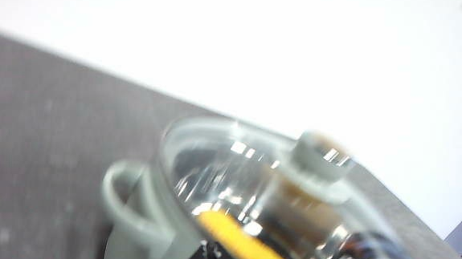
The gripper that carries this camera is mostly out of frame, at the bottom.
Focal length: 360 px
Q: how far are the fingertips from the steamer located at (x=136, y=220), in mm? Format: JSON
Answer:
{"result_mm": 102}
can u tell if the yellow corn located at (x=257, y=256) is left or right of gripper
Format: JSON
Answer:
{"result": "right"}
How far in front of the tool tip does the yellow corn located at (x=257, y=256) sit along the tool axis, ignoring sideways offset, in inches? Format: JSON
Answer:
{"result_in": 6.0}
